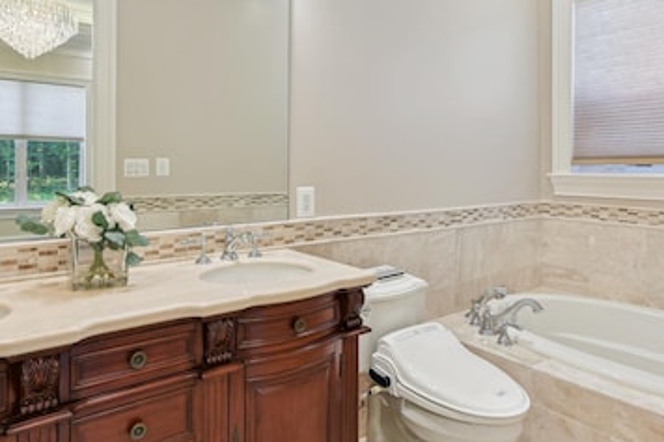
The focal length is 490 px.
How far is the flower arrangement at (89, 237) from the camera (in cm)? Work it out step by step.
Opposite edges: (53, 196), (128, 279)
Actual size ~ 29.6 cm
Apparent size = sqrt((128 - 53)**2 + (279 - 196)**2) = 112 px
Distance = focal length * actual size / apparent size = 490 * 29.6 / 112 = 129.5 cm
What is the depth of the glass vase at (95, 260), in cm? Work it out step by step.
Opposite edges: (69, 265), (129, 265)
Actual size ~ 15.9 cm
Apparent size = 129 - 69 = 60 px
Distance = focal length * actual size / apparent size = 490 * 15.9 / 60 = 129.8 cm
